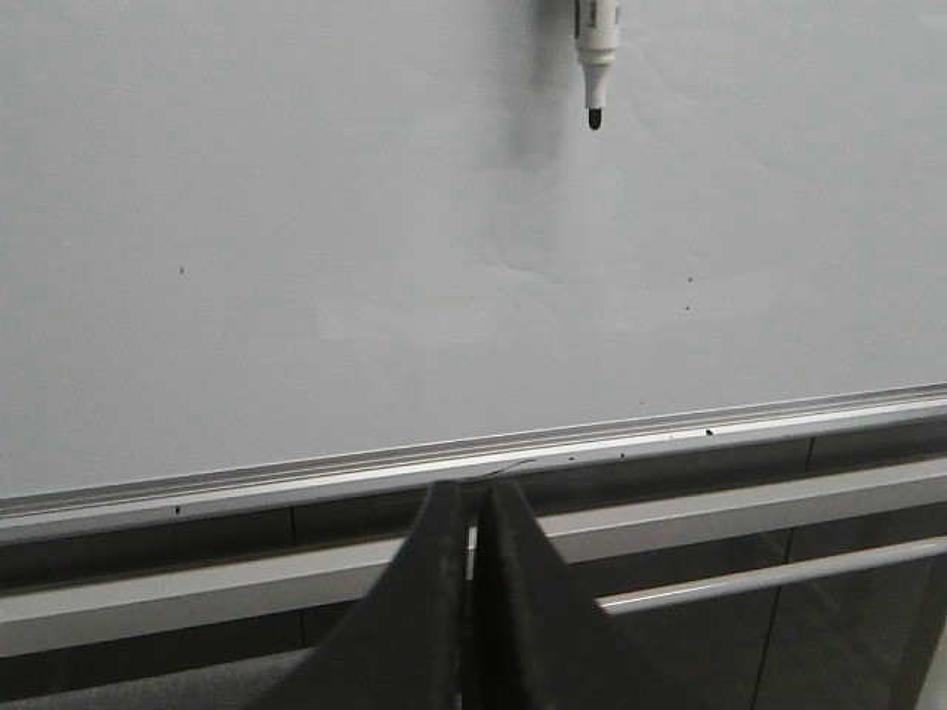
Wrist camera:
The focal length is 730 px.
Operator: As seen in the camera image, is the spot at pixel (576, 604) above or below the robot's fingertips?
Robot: Below
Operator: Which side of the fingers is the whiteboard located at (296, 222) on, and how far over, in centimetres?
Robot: 6.2 centimetres left
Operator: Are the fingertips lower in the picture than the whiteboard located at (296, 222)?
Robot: Yes
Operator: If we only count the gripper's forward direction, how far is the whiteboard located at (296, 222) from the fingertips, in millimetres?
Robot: About 164 millimetres
